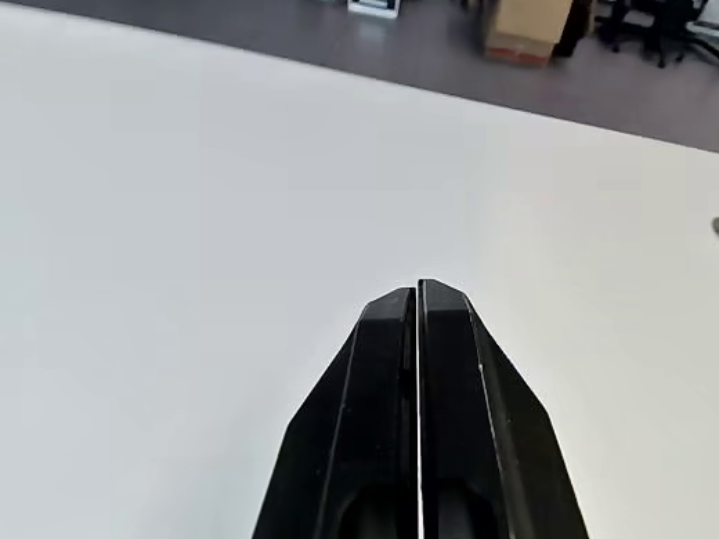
[request] Looking at this photo, what's the depth of the spot at pixel 509,393? No need to be exact.
[reply] ~6 cm
[request] How far off is the spot at pixel 491,382 from whoever took this picture? No need to be exact.
[reply] ~6 cm
[request] please estimate depth for the spot at pixel 239,306
No need to be exact.
[reply] ~24 cm
[request] How far away does the spot at pixel 382,311 sit from the point where this was shot? No need to be exact.
[reply] ~8 cm
[request] Compute the depth of the spot at pixel 343,384 in camera coordinates. No need to be exact.
[reply] ~7 cm
